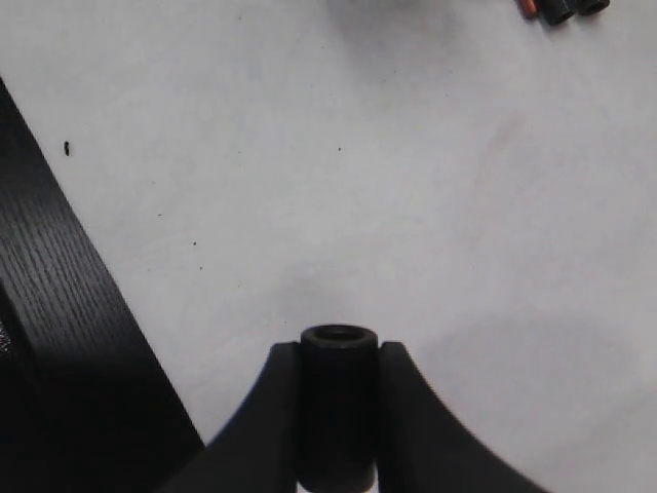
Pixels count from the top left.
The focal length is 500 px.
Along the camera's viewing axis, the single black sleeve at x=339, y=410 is 106mm out.
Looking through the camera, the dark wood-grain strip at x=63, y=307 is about 272mm away.
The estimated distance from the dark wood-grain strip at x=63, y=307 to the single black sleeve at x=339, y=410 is 222mm.
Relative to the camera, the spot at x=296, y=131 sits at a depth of 299mm.
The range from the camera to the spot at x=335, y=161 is 298mm.
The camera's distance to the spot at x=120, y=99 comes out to 291mm.
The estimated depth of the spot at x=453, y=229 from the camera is 300mm.
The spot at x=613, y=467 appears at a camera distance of 291mm.
